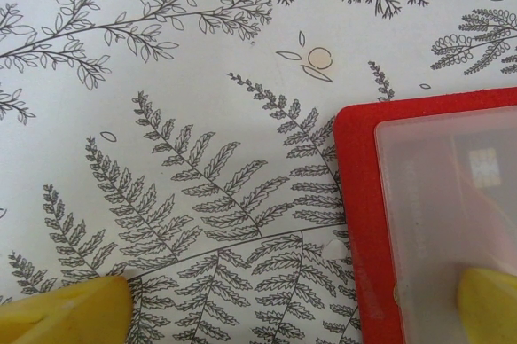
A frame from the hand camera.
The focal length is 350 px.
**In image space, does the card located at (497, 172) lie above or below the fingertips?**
above

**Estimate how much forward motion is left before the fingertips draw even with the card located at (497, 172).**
20 millimeters

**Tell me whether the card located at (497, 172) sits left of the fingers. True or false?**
false

